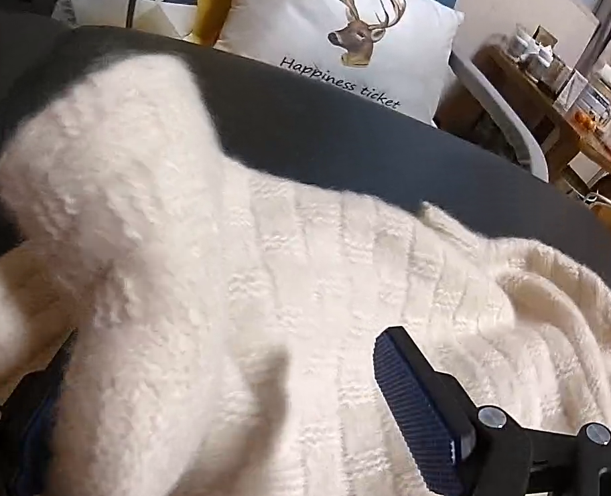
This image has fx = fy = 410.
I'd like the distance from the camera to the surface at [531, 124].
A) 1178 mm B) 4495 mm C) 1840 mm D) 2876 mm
A
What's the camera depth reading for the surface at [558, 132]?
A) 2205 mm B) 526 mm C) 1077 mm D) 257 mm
C
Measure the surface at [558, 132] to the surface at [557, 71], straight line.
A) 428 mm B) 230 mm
B
